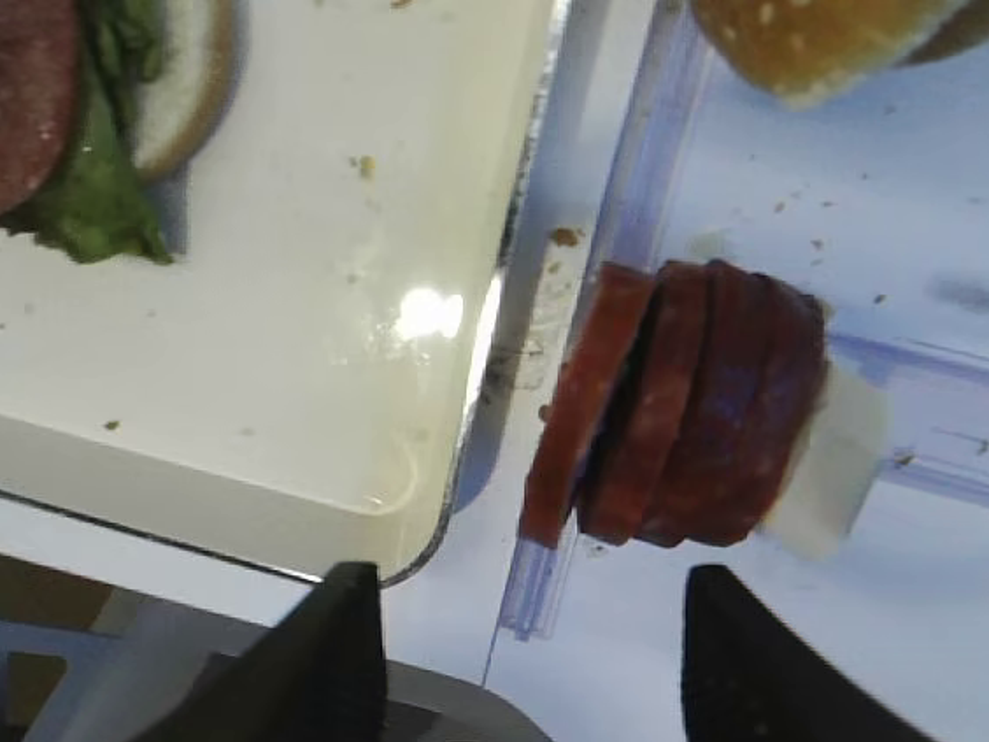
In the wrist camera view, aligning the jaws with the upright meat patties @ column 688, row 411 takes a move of 30 millimeters to the right and 11 millimeters up.
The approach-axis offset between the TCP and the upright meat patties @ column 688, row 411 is 53 millimeters.
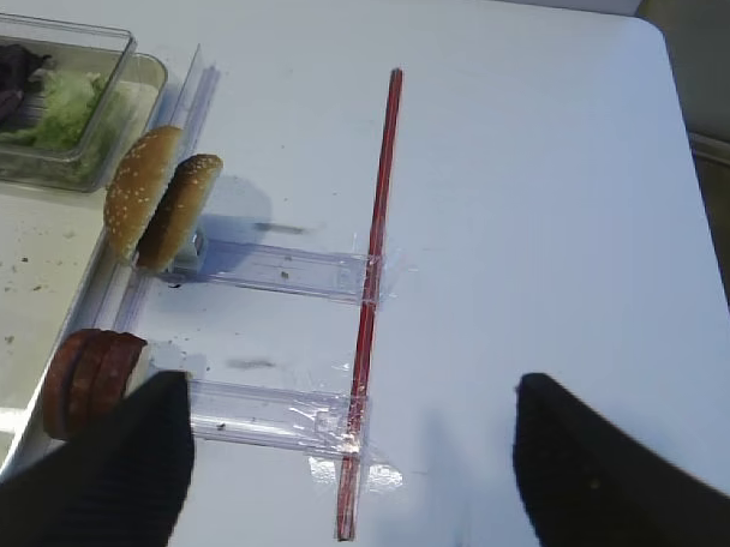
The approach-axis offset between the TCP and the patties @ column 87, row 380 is 177 millimeters.
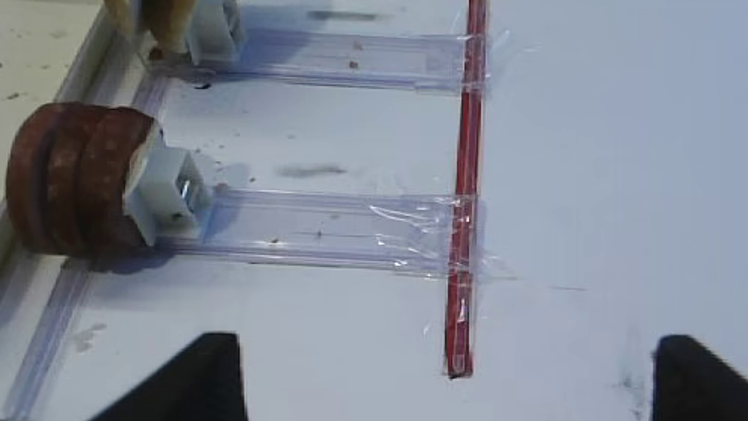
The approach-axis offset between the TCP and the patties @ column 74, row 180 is 163 millimeters.
